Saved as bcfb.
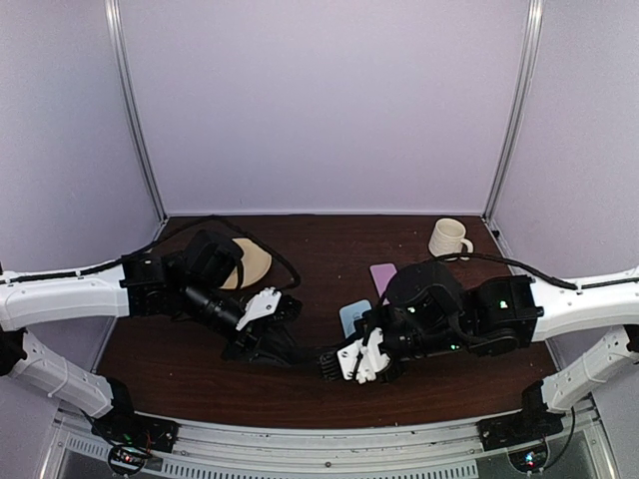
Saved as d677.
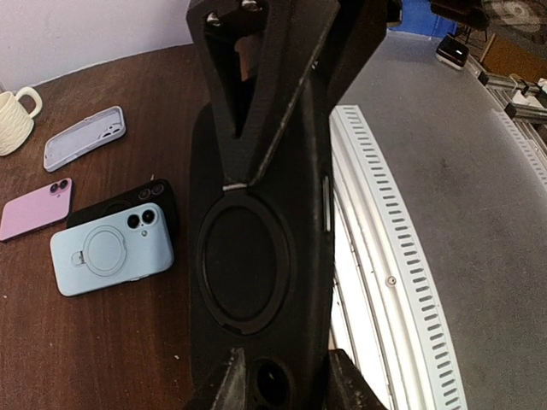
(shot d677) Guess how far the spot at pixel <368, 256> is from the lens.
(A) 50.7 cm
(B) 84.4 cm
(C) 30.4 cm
(C) 30.4 cm
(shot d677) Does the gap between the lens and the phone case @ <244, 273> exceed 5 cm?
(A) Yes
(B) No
(A) Yes
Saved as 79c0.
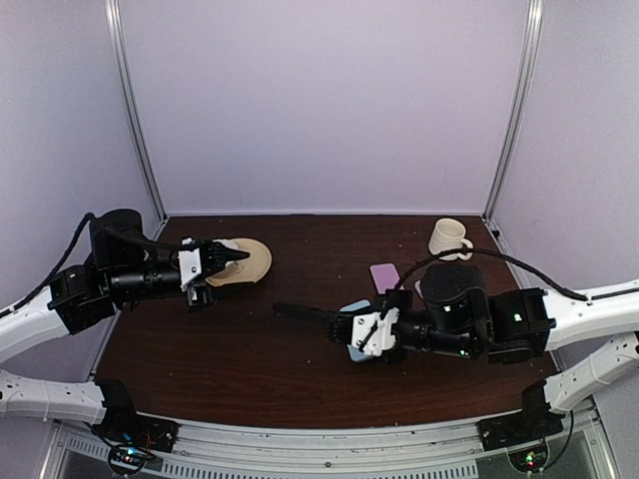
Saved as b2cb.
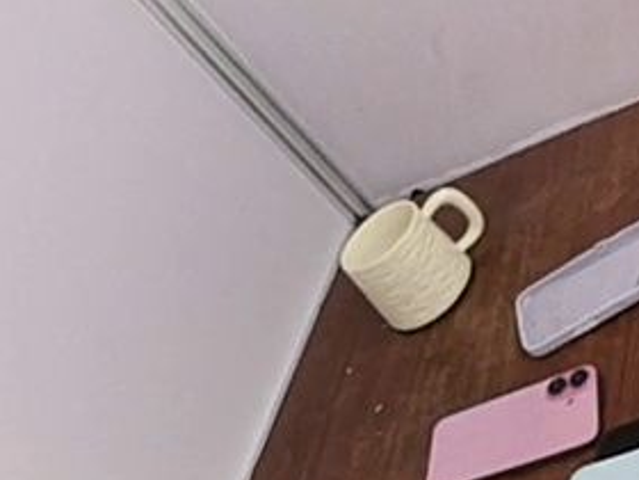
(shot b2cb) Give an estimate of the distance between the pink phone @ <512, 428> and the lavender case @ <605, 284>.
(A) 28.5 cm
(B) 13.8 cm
(B) 13.8 cm
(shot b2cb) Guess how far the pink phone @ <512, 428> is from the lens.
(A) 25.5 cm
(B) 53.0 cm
(B) 53.0 cm
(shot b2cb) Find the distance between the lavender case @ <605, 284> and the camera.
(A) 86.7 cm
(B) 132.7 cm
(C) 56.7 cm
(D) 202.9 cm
(C) 56.7 cm
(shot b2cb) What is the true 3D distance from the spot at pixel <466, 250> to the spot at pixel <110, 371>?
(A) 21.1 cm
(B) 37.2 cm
(B) 37.2 cm
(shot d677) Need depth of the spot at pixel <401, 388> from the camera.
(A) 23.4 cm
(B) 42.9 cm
(A) 23.4 cm
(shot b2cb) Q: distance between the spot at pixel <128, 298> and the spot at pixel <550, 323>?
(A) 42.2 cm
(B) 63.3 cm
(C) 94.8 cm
(A) 42.2 cm
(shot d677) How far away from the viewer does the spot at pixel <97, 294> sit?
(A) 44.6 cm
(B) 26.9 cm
(B) 26.9 cm
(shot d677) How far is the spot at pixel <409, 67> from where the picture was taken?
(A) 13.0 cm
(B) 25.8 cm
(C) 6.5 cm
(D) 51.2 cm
(D) 51.2 cm
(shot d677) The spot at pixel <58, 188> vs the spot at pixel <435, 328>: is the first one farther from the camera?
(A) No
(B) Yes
(B) Yes
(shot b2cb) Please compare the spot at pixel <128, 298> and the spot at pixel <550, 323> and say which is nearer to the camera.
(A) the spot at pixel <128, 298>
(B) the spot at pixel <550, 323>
(B) the spot at pixel <550, 323>
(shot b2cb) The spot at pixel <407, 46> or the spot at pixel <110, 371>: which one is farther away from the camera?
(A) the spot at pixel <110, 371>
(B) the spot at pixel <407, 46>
(B) the spot at pixel <407, 46>
